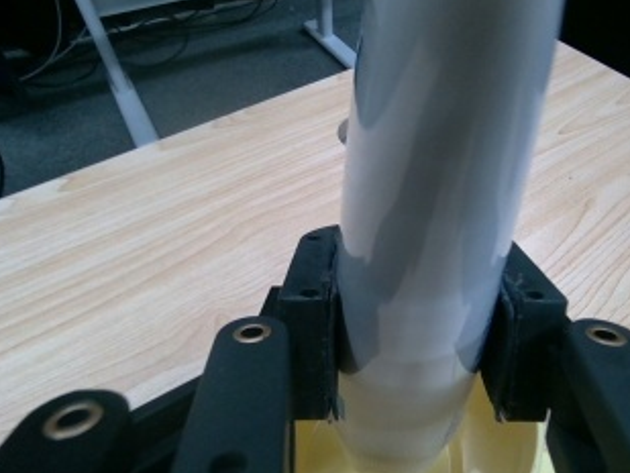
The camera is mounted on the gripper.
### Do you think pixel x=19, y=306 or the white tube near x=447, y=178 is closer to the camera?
the white tube near x=447, y=178

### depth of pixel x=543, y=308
7.2 centimeters

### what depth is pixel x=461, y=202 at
5.9 centimeters

